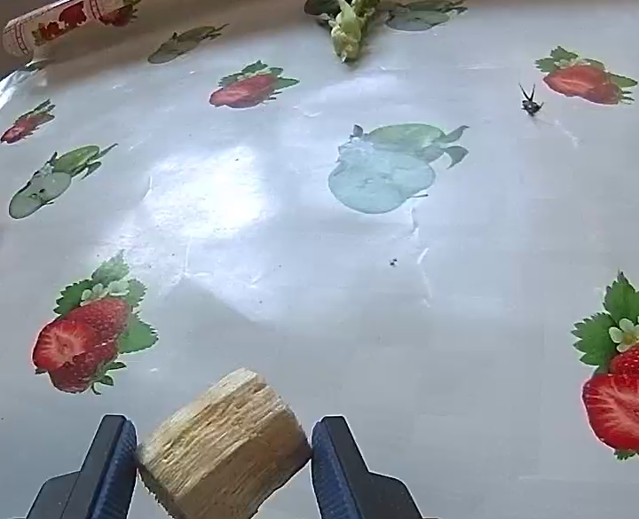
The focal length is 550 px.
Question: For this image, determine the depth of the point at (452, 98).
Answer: 36.2 centimeters

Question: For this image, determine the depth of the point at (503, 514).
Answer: 16.3 centimeters

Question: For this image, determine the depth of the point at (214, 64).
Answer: 50.2 centimeters

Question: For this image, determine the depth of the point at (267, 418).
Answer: 11.3 centimeters

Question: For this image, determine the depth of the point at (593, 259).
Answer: 23.5 centimeters

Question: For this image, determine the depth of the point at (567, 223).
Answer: 25.5 centimeters

